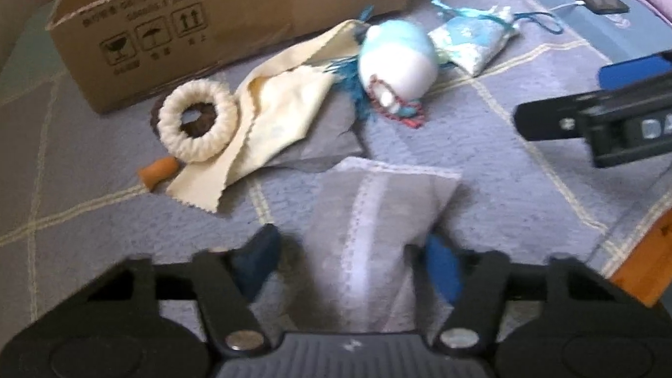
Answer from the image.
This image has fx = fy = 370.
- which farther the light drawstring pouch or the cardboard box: light drawstring pouch
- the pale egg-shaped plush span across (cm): 4
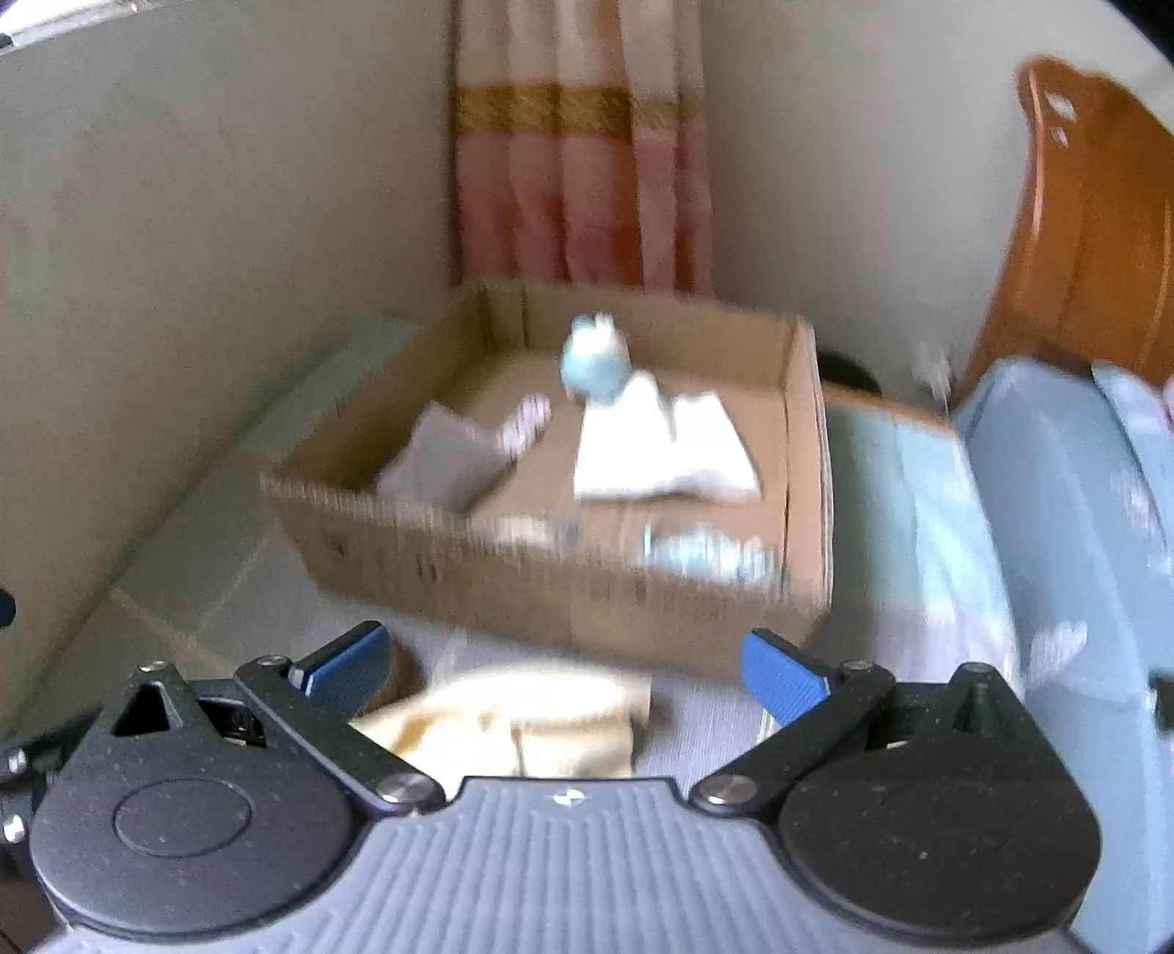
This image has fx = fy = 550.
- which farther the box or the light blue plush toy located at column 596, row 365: light blue plush toy
